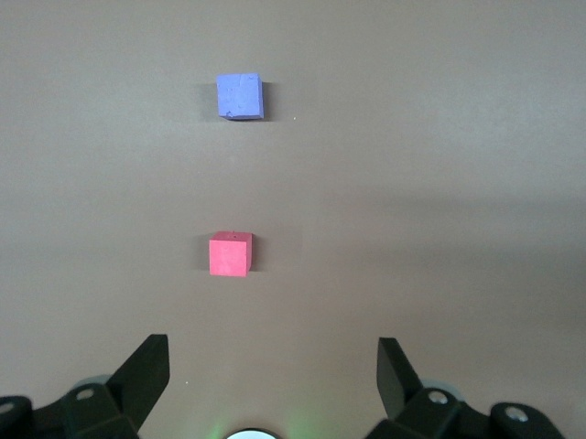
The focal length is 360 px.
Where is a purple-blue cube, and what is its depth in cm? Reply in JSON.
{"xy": [240, 96], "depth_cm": 52.1}
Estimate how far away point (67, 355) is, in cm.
67.3
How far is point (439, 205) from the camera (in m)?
0.60
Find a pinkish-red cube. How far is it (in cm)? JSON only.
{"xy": [230, 253], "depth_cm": 56.8}
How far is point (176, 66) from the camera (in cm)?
56.6
